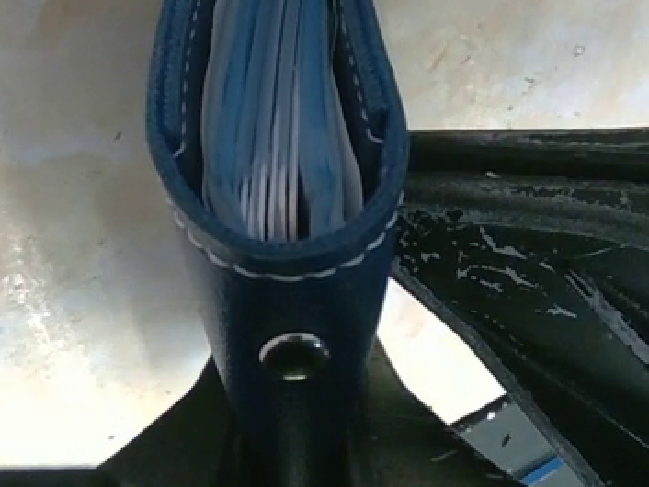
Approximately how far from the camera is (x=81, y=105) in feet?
0.400

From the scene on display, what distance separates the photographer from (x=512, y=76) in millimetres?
172

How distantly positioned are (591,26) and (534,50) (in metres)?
0.016

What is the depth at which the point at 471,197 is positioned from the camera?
0.112 meters

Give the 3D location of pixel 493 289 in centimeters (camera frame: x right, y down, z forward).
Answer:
(2.5, 0.7, 11.9)

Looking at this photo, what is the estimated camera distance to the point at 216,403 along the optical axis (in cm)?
10.1

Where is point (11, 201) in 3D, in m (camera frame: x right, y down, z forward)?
(-0.050, -0.007, 0.126)

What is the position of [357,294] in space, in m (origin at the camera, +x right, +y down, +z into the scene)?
(0.003, 0.005, 0.074)

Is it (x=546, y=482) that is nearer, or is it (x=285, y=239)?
(x=285, y=239)

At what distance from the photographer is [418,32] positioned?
0.491ft

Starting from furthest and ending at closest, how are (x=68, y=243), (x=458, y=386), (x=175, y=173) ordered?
(x=458, y=386) → (x=68, y=243) → (x=175, y=173)

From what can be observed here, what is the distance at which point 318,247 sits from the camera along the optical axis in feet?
0.220

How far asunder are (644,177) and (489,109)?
0.228ft

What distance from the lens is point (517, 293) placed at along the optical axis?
11.8 cm

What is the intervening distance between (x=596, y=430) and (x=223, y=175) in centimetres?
7.9

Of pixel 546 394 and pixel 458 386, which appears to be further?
pixel 458 386

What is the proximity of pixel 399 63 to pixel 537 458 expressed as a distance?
213mm

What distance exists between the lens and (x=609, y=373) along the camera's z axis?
0.119m

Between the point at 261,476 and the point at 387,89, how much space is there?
4.9 centimetres

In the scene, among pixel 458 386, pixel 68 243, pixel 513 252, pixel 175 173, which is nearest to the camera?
pixel 175 173

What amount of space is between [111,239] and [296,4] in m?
0.066

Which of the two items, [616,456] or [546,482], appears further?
[546,482]

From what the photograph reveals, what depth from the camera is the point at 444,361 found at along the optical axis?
0.236m
